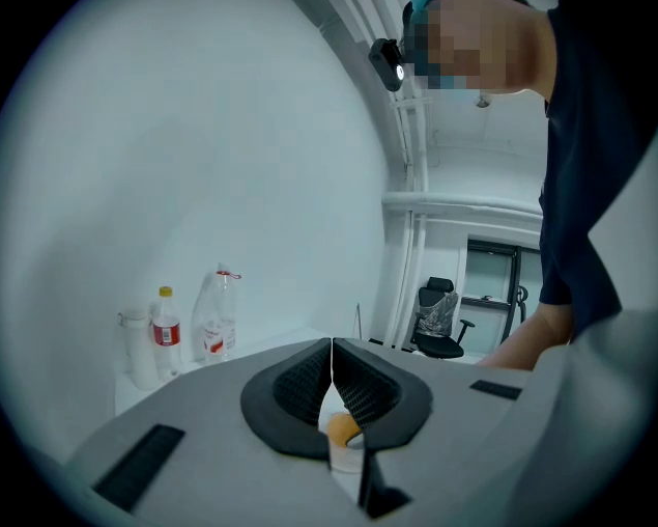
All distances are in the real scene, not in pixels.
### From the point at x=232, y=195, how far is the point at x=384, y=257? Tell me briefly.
Close to 206.3 centimetres.

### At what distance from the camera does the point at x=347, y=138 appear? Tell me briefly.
Looks like 94.3 centimetres.

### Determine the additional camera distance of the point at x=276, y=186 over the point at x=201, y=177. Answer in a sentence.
The point at x=276, y=186 sits 22.8 centimetres further back.

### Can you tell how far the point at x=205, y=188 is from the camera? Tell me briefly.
Estimated at 34.4 centimetres.

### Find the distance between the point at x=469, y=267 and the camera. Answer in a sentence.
That's 180.3 centimetres.

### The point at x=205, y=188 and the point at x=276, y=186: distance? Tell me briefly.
Around 26.8 centimetres, point to point.

